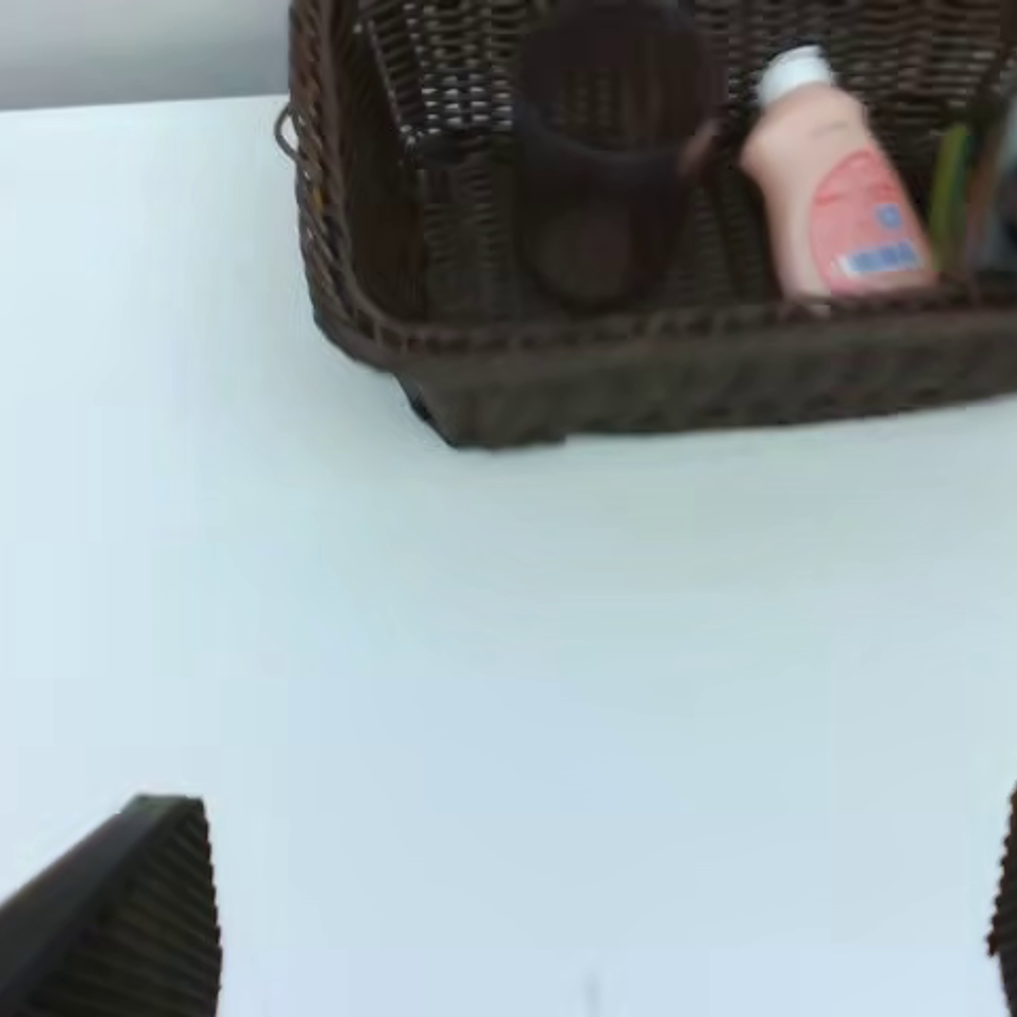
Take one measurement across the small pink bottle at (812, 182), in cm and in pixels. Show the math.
Physical size ≈ 4.6 cm
Endpoints: (765, 197), (886, 159)
Size in pixels = sqrt((886 - 765)^2 + (197 - 159)^2) = 127 px
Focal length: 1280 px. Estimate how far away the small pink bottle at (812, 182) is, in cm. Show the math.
Distance = focal length * physical size / size in pixels = 1280 * 4.6 / 127 = 46.4 cm
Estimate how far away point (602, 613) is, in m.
0.461
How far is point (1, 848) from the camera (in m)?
0.412
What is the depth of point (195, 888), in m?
0.118
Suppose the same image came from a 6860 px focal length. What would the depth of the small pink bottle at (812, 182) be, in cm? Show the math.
Distance = focal length * physical size / size in pixels = 6860 * 4.6 / 127 = 248.5 cm
